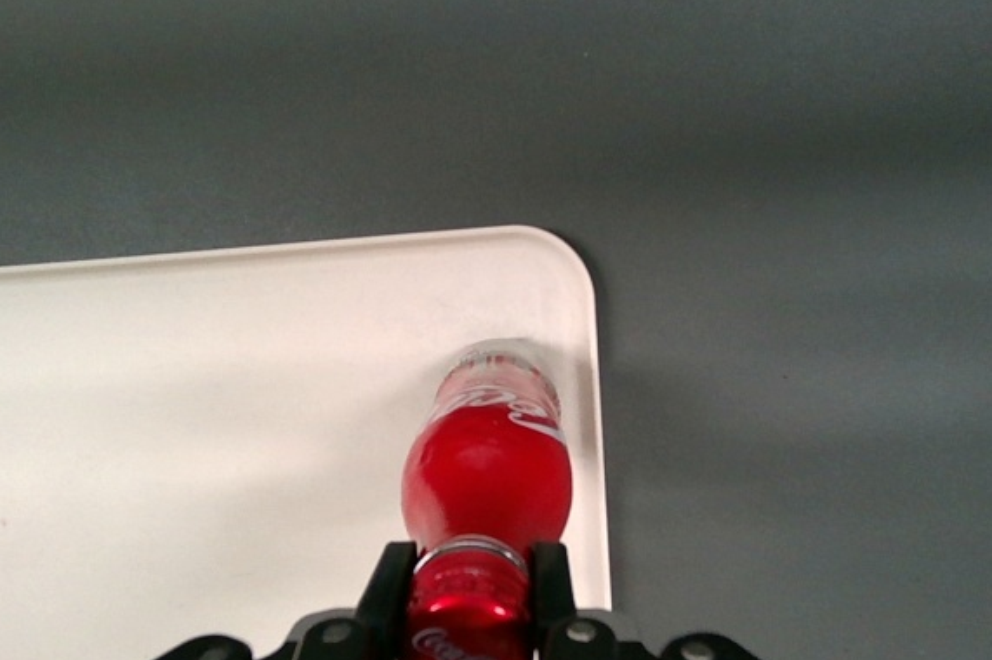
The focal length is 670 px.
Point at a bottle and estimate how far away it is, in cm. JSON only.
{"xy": [487, 468], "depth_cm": 16.4}
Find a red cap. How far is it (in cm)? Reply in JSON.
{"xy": [468, 633], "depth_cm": 11.7}
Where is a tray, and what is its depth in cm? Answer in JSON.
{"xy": [181, 429], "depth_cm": 31.9}
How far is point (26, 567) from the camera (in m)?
0.334
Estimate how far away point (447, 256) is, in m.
0.300
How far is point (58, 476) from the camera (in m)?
0.326
